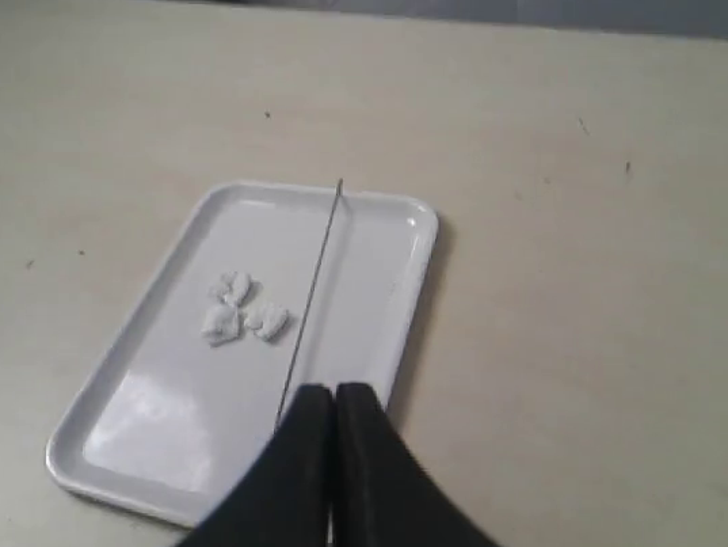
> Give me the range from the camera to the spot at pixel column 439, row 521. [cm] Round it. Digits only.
8
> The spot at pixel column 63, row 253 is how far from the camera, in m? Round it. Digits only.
0.53
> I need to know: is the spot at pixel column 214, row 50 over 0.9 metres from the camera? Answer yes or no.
No.
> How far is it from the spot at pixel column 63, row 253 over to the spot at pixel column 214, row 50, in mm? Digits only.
293
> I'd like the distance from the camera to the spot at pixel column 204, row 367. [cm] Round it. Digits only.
43
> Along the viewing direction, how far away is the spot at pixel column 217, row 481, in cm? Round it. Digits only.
38
